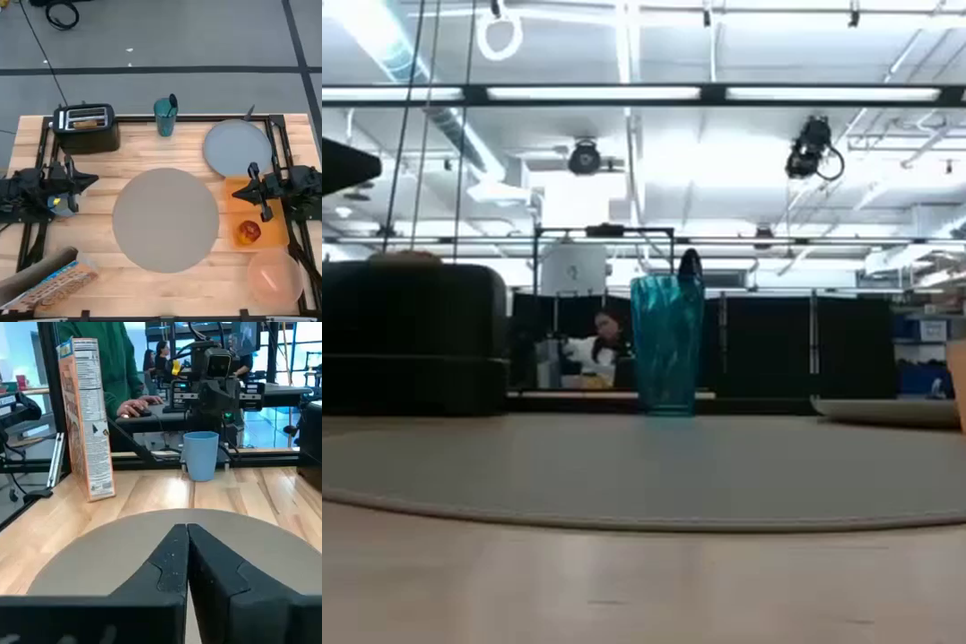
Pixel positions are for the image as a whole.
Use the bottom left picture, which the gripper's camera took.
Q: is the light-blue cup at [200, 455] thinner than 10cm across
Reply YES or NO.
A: YES
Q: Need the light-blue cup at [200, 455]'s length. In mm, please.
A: about 125mm
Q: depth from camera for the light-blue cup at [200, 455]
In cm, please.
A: about 65.6cm
